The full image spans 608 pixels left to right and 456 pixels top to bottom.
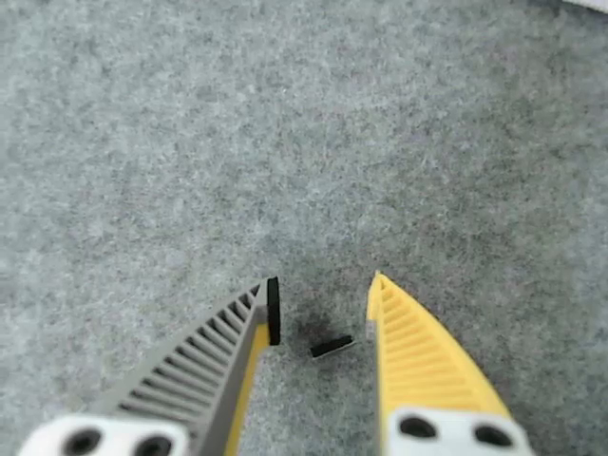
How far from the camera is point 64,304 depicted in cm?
13.9

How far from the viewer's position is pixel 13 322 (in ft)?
0.457

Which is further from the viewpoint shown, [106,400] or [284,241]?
[284,241]

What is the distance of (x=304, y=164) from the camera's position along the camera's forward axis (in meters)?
0.138

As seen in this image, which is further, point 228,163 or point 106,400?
point 228,163

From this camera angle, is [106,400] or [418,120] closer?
[106,400]

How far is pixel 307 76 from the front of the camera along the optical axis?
141 millimetres

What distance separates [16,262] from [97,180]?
3.7cm

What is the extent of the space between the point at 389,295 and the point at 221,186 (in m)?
0.062

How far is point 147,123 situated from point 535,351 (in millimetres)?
140

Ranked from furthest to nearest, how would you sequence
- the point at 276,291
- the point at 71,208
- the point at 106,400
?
the point at 71,208 > the point at 276,291 > the point at 106,400

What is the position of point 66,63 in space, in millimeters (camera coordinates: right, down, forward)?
(-77, -54, 148)

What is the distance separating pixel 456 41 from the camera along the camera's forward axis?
0.455ft

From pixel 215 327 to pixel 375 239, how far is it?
56mm

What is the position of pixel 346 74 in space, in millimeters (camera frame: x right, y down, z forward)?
(17, -48, 140)

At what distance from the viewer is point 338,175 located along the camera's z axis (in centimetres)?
13.7

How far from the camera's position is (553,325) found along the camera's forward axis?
0.128 meters

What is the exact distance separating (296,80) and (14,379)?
0.132 meters

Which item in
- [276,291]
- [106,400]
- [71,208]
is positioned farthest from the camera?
[71,208]

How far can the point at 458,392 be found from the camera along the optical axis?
0.087 metres

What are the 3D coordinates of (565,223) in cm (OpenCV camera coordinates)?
(8.2, 0.0, 13.0)

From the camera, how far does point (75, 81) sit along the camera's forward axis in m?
0.147

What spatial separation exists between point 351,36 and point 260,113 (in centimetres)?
3.9
